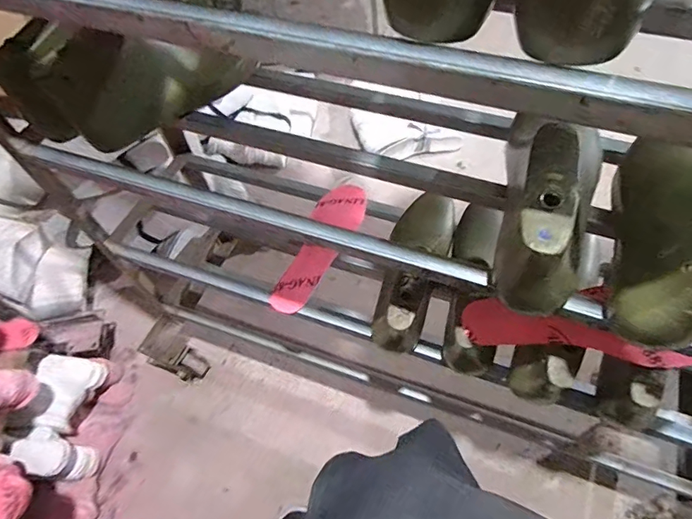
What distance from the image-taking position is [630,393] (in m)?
0.432

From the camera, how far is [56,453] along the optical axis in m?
0.809

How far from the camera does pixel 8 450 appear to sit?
790 mm

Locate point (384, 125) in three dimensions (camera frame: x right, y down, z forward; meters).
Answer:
(0.117, -0.398, 1.305)

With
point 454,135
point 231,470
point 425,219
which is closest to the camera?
point 425,219

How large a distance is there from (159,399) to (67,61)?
2.374 ft

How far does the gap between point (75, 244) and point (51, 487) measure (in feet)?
1.641

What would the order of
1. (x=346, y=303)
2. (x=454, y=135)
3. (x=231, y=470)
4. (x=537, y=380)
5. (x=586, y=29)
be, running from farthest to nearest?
(x=454, y=135), (x=346, y=303), (x=231, y=470), (x=537, y=380), (x=586, y=29)

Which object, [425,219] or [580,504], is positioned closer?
[425,219]

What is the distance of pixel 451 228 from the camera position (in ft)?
2.102

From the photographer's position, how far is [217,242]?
1.041 meters

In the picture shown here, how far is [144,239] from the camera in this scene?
1.098 metres

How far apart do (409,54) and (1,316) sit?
99.7cm

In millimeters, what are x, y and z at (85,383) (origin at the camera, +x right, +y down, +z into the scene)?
(-517, 248, 920)

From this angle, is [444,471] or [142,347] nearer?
[444,471]

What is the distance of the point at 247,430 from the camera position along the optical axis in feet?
3.078

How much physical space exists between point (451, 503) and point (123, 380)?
78.6 centimetres

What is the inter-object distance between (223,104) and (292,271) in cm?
80.0

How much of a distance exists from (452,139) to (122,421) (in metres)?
1.092

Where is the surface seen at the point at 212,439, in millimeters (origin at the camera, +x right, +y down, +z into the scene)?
(-272, 373, 936)

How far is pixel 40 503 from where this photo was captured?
2.817ft

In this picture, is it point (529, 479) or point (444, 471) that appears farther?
point (529, 479)

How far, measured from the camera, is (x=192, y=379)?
99.2 cm
